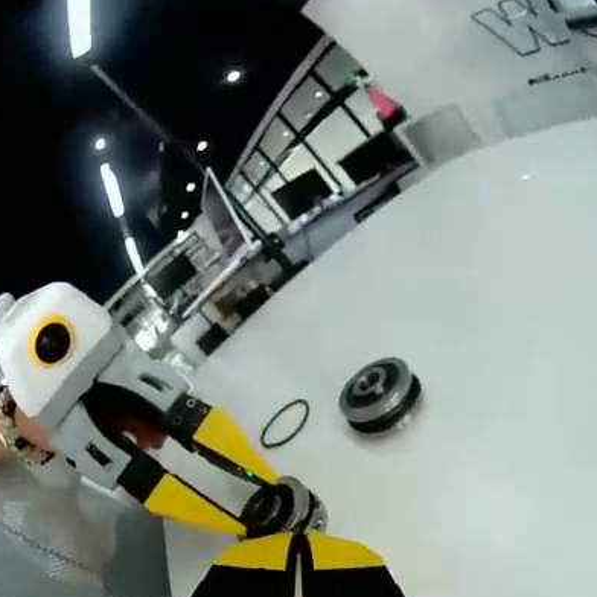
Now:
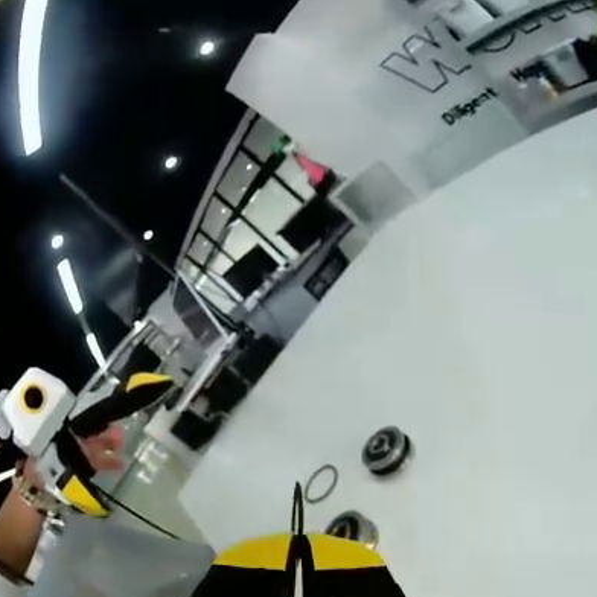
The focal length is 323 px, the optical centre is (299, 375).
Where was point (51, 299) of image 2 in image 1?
[91, 200]
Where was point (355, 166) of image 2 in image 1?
[426, 105]
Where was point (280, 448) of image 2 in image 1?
[264, 367]
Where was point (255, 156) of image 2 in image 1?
[326, 83]
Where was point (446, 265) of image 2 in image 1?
[511, 195]
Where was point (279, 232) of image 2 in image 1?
[339, 162]
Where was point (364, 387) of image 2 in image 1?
[379, 308]
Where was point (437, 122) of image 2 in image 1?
[523, 84]
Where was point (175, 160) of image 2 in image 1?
[238, 75]
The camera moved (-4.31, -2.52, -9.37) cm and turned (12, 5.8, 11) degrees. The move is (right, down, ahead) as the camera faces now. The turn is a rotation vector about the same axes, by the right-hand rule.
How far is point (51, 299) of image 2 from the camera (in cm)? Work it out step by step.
Match in image 1: (91, 200)
Lens distortion: too large to triangulate
Depth by eye ≈ 281.9 cm
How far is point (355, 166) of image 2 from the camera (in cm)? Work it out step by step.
Match in image 1: (426, 105)
Lens distortion: too large to triangulate
Depth by eye ≈ 214.3 cm
